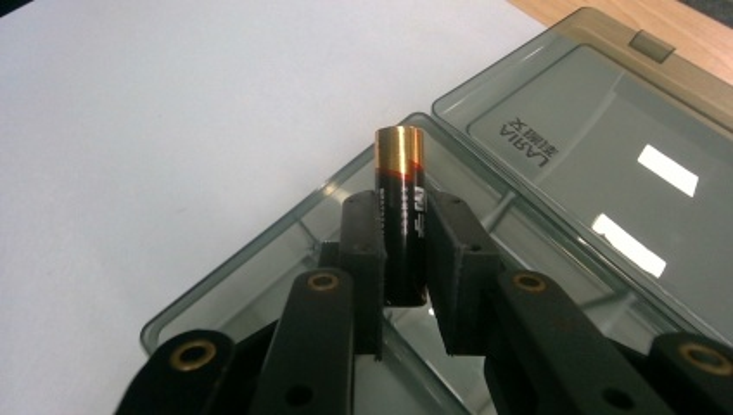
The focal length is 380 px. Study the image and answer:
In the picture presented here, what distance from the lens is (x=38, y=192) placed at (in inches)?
7.60

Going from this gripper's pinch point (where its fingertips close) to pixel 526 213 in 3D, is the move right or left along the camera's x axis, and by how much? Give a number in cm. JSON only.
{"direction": "right", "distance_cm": 6.4}

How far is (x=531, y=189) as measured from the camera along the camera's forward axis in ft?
0.571

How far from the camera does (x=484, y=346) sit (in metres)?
0.077

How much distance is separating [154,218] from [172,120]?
0.058 m

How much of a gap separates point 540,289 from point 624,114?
16.9 cm

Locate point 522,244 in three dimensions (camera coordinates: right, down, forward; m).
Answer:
(0.069, 0.017, 0.166)

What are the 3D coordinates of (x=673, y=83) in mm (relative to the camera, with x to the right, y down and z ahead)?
(161, -65, 195)

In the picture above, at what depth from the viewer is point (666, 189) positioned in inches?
6.82

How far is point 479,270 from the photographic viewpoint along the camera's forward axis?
0.242 feet

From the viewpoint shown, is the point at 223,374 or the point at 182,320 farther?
the point at 182,320

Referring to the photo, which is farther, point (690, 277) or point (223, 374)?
point (690, 277)

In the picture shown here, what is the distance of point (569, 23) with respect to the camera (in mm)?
213

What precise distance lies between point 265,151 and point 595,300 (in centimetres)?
16.7

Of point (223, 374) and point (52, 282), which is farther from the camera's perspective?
point (52, 282)

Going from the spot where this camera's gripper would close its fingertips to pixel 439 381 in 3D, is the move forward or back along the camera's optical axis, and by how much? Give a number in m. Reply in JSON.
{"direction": "forward", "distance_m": 0.035}

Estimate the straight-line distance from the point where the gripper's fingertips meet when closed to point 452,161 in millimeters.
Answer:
84

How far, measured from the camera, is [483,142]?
0.586ft

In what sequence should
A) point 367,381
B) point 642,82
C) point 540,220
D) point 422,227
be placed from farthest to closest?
point 642,82, point 540,220, point 367,381, point 422,227

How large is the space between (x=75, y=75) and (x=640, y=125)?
12.47 inches

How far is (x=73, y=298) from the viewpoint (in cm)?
17.0

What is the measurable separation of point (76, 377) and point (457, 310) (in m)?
0.170

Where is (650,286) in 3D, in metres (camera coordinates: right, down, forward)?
(0.120, 0.033, 0.157)

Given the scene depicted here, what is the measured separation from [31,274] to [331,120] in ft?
0.528

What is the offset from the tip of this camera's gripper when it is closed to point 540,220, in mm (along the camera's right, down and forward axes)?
(70, 0, 57)

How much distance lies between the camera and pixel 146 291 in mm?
170

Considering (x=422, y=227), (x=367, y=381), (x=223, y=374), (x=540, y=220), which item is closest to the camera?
(x=223, y=374)
